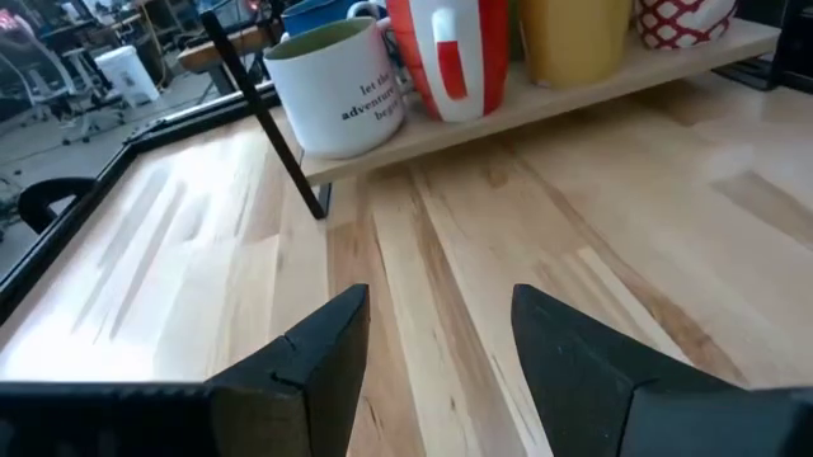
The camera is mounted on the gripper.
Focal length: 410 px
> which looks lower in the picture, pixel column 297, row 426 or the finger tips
pixel column 297, row 426
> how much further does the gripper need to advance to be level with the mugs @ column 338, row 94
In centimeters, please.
approx. 24 cm
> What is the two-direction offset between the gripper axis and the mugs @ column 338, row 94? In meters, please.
left by 0.07 m / up by 0.05 m
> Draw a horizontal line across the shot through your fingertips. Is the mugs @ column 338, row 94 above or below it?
above
